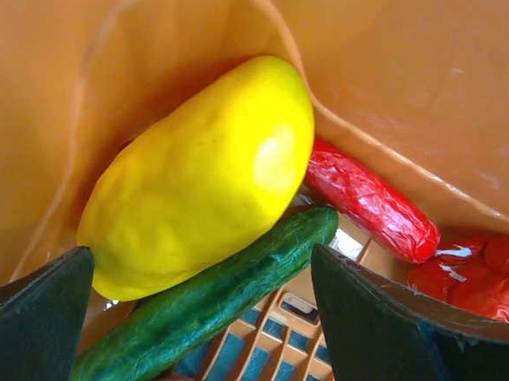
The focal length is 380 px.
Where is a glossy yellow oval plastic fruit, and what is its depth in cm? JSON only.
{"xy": [193, 193], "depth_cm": 12.6}
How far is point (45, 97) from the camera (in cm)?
10.2
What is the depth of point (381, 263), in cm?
20.2
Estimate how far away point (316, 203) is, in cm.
18.9
